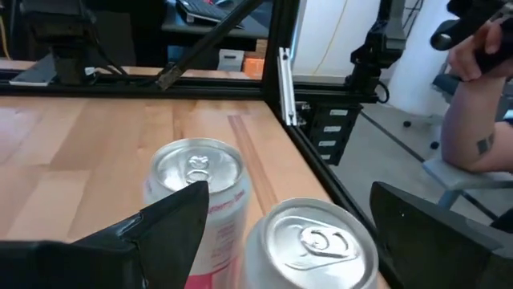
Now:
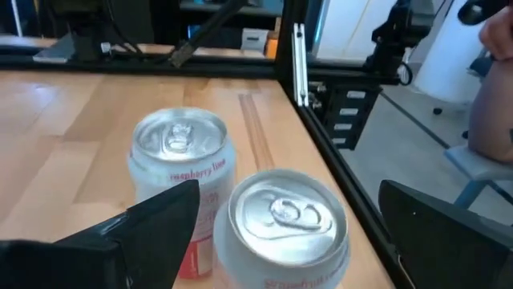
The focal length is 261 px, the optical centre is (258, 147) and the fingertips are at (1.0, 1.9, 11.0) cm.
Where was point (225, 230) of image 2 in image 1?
[256, 261]
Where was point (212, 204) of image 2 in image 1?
[230, 235]
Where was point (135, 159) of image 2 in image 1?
[154, 192]
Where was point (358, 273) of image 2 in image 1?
out of view
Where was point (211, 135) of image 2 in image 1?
[228, 165]
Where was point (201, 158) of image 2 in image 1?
[223, 190]
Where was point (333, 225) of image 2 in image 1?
[360, 252]
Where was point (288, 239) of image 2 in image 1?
[322, 269]
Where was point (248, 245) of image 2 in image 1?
[286, 276]
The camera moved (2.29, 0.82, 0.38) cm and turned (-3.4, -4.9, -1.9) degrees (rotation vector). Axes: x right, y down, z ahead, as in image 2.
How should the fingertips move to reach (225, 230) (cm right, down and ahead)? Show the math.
In image 1: (256, 261)
Lens distortion: small
Corrected for the turn = (256, 261) rotated by (3.4, 4.9, 1.9) degrees = (275, 243)
Disparity in x = 275 - 225 = 50 px
Pixels from centre = 275 - 258 = 17 px
Depth = (focal length * move right - pixels from centre * move ahead) / disparity = (261 * 2.29 - 17 * 0.38) / 50 = (597.69 - 6.46) / 50 = 591.23 / 50 = 11.8 cm
Right of the camera = (x - centre x) * depth / focal length = (225 - 258) * 11.8 / 261 = -1.5 cm
Down from the camera = (y - centre y) * depth / focal length = (230 - 147) * 11.8 / 261 = 3.8 cm
From the fingertips = (right, down, depth) - fingertips = (-1.5, 3.8, 11.8) - (1.0, 1.9, 11.0) = (-2.5, 1.9, 0.8) cm
Between the fingers? no
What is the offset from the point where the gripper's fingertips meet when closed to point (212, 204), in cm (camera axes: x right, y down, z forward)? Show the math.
In image 1: (230, 235)
Lens distortion: small
Corrected for the turn = (230, 235) rotated by (3.4, 4.9, 1.9) degrees = (250, 217)
Disparity in x = 250 - 212 = 38 px
Pixels from centre = 250 - 258 = -8 px
Depth = (focal length * move right - pixels from centre * move ahead) / disparity = (261 * 2.29 - (-8) * 0.38) / 38 = (597.69 - (-3.04)) / 38 = 600.73 / 38 = 15.8 cm
Right of the camera = (x - centre x) * depth / focal length = (212 - 258) * 15.8 / 261 = -2.8 cm
Down from the camera = (y - centre y) * depth / focal length = (204 - 147) * 15.8 / 261 = 3.5 cm
From the fingertips = (right, down, depth) - fingertips = (-2.8, 3.5, 15.8) - (1.0, 1.9, 11.0) = (-3.8, 1.6, 4.8) cm
Between the fingers? no
